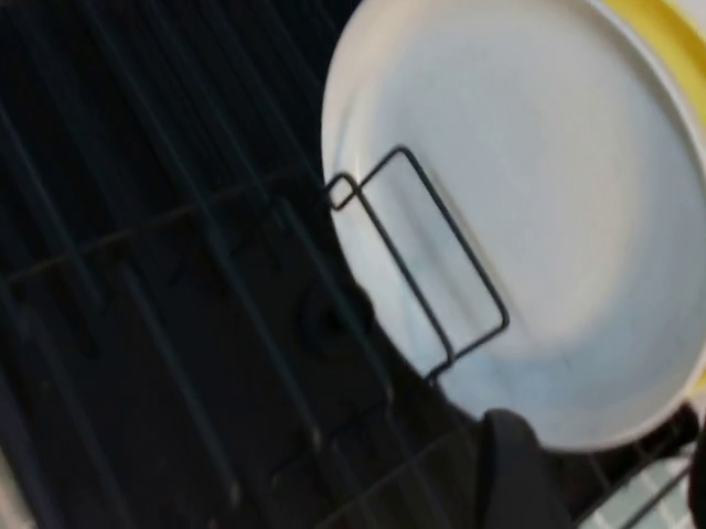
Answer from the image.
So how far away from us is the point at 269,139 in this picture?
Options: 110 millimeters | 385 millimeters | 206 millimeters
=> 385 millimeters
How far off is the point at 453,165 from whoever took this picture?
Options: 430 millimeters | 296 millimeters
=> 296 millimeters
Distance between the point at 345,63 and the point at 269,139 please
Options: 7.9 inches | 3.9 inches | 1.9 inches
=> 3.9 inches
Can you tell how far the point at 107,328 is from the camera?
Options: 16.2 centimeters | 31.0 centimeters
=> 31.0 centimeters
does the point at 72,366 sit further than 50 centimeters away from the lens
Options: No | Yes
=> No
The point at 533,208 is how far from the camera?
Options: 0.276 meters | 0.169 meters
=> 0.276 meters
